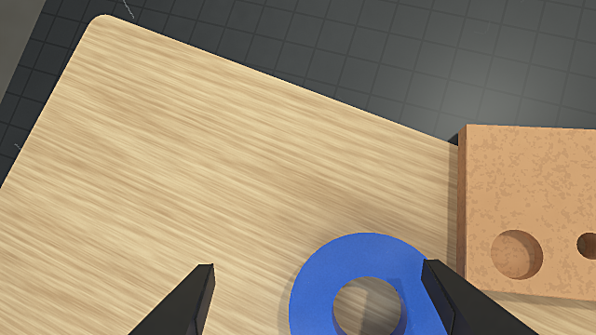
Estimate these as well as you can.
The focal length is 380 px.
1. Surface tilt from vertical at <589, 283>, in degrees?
90
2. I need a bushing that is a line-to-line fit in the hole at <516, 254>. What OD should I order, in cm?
2.1
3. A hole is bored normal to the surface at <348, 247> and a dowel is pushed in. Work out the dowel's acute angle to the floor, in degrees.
90
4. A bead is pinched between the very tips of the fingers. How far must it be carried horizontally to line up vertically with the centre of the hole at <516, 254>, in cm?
8.3
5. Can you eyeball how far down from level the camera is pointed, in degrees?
77
